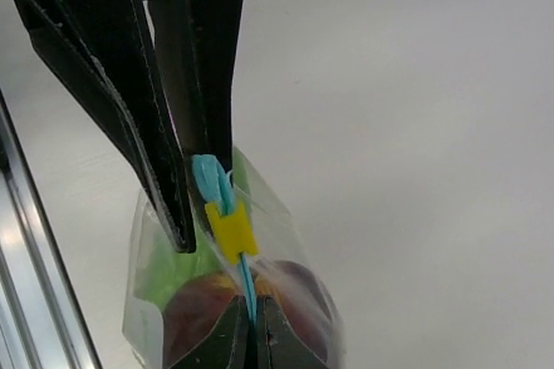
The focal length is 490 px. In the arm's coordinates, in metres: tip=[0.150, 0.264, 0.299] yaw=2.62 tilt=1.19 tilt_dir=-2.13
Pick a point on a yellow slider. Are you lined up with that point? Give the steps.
Yellow slider: pixel (233, 234)
Spot straight below the gripper: (253, 304)
Error right in the image ≈ -0.008 m
Error up in the image ≈ 0.012 m
Image right, in the arm's axes = (cos(yaw), sin(yaw)) = (cos(2.62), sin(2.62)) = (-0.867, 0.498)
Image up, in the arm's axes = (-sin(yaw), cos(yaw)) = (-0.498, -0.867)
Move = error right × image right + error up × image up = -0.008 × (-0.867, 0.498) + 0.012 × (-0.498, -0.867) = (0.001, -0.014) m
Target = tip + move = (0.150, 0.264) + (0.001, -0.014) = (0.151, 0.250) m
Distance to move = √(0.001² + (-0.014)²) = 0.014 m
Lined up (within 0.02 m)? 0.014 < 0.02, so yes
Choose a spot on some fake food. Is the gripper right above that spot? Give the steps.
Fake food: pixel (199, 306)
Spot straight below the gripper: (253, 304)
Error right in the image ≈ -0.018 m
Error up in the image ≈ 0.003 m
Image right, in the arm's axes = (cos(yaw), sin(yaw)) = (cos(2.62), sin(2.62)) = (-0.867, 0.498)
Image up, in the arm's axes = (-sin(yaw), cos(yaw)) = (-0.498, -0.867)
Move = error right × image right + error up × image up = -0.018 × (-0.867, 0.498) + 0.003 × (-0.498, -0.867) = (0.014, -0.012) m
Target = tip + move = (0.150, 0.264) + (0.014, -0.012) = (0.164, 0.252) m
Distance to move = √(0.014² + (-0.012)²) = 0.018 m
Lined up (within 0.02 m)? 0.018 < 0.02, so yes
